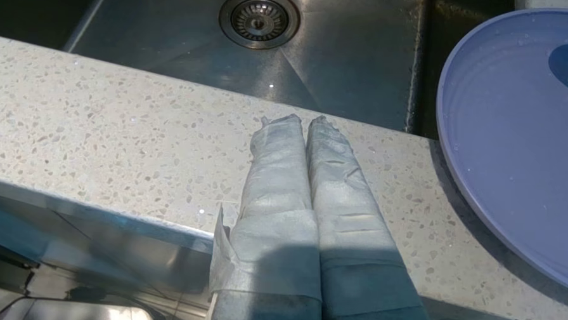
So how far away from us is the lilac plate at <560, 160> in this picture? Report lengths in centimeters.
25.9 centimeters
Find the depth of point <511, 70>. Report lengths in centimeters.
28.2 centimeters
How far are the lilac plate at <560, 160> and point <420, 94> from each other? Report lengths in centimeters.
29.8 centimeters
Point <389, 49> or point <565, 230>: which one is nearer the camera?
Point <565, 230>
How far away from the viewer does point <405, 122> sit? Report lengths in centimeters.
53.0 centimeters
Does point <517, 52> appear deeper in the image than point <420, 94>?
No
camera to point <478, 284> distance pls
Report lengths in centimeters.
22.5 centimeters
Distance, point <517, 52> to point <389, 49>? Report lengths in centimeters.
30.9 centimeters
